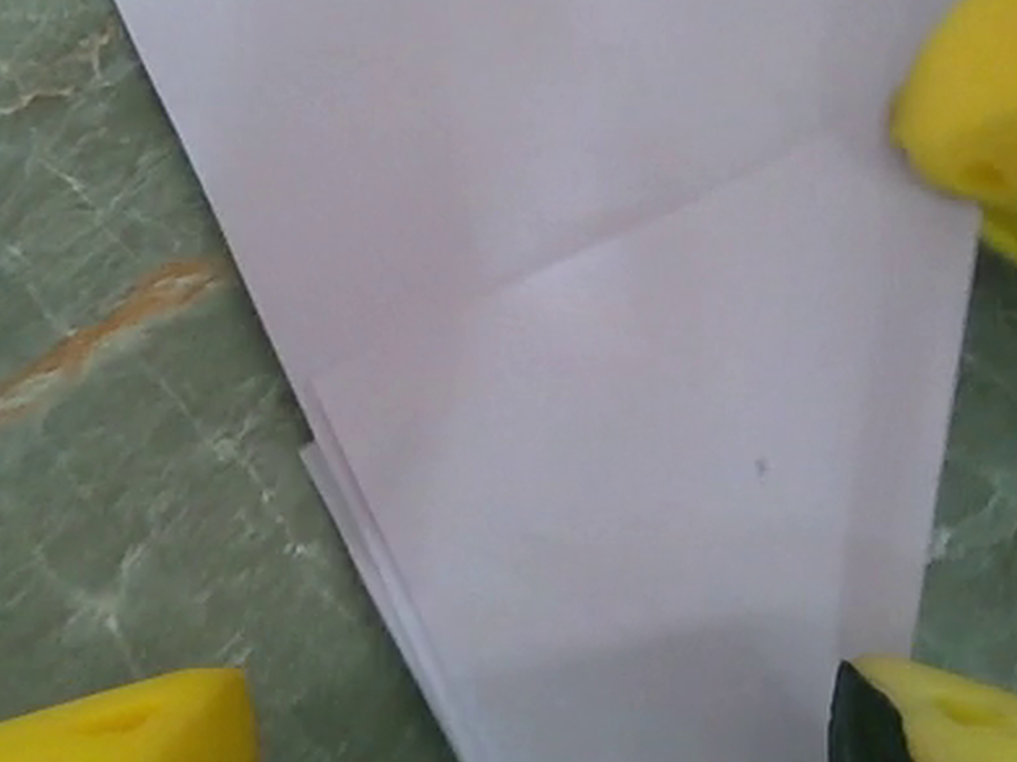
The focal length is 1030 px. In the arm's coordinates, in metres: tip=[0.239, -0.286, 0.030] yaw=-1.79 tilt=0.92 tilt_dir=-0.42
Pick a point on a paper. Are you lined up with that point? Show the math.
Paper: pixel (526, 42)
Where the gripper would land, going straight down: (496, 731)
Error right in the picture ≈ 0.003 m
Error up in the picture ≈ 0.093 m
Picture right, in the arm's axes = (cos(yaw), sin(yaw)) = (cos(-1.79), sin(-1.79)) = (-0.217, -0.976)
Picture up, in the arm's axes = (-sin(yaw), cos(yaw)) = (0.976, -0.217)
Move = error right * picture right + error up * picture up = 0.003 * (-0.217, -0.976) + 0.093 * (0.976, -0.217) = (0.090, -0.023) m
New position = tip + move = (0.239, -0.286) + (0.090, -0.023) = (0.329, -0.309) m
Length of the move = sqrt(0.090^2 + (-0.023)^2) = 0.093 m
Lined up (within 0.02 m)? 0.093 >= 0.02, so no
